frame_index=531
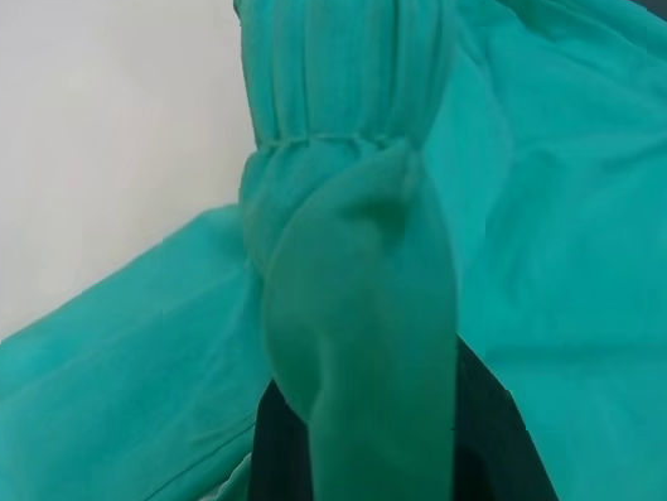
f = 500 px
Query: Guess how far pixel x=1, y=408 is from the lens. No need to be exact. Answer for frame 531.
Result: About 14 cm
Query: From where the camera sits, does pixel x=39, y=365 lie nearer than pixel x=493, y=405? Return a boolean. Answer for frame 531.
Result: False
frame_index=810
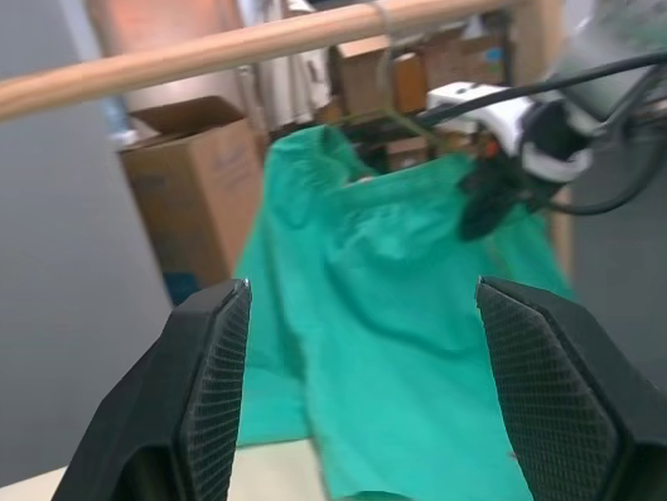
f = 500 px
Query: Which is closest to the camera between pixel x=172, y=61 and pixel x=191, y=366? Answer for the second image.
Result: Pixel x=191, y=366
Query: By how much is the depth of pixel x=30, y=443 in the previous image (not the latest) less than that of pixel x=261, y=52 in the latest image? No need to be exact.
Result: 22 cm
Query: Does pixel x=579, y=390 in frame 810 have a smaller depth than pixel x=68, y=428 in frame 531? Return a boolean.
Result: True
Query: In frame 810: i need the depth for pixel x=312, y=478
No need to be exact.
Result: About 36 cm
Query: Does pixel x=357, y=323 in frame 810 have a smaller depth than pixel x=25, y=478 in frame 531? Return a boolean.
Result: False
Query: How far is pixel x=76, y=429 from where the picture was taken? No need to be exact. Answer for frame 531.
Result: About 13 cm
